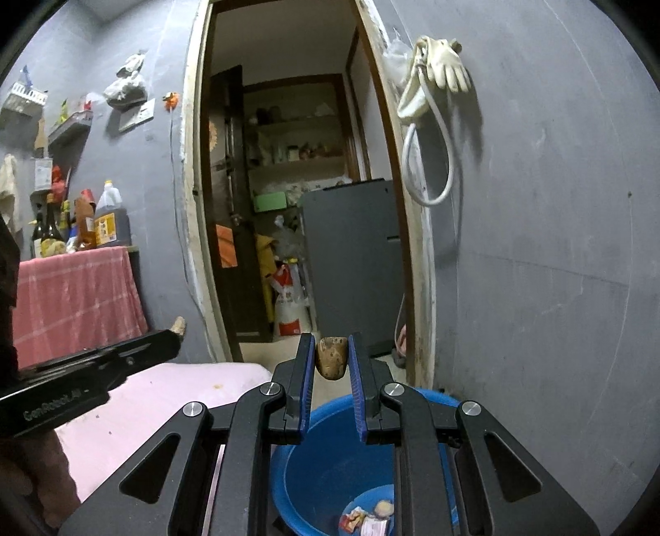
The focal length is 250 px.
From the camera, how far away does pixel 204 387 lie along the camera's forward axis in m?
0.281

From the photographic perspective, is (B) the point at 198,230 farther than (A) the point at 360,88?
No

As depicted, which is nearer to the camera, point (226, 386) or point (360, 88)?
point (226, 386)

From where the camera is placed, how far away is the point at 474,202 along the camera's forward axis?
2.004 ft

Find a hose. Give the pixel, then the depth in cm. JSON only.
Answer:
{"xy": [450, 152], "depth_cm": 59.6}

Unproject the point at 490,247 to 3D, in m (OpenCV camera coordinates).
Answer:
(0.438, -0.073, 0.580)

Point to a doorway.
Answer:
[297,205]

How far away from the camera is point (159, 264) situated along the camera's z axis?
0.703m

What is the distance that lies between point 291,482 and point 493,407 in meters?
0.656

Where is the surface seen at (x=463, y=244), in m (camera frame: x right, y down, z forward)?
(0.428, -0.095, 0.714)

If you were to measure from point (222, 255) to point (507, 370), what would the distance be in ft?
5.159

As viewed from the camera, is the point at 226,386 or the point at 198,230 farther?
the point at 198,230

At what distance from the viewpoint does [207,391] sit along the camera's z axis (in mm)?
272

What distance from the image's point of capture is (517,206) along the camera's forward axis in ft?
1.461

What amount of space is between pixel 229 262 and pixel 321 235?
74.6cm

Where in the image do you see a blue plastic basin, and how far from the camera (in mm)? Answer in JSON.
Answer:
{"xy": [325, 466], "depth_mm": 331}

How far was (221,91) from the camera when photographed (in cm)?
134.2

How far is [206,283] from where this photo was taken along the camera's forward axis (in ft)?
2.433

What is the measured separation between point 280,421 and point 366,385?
3.2 cm

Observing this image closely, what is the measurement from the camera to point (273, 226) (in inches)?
68.28
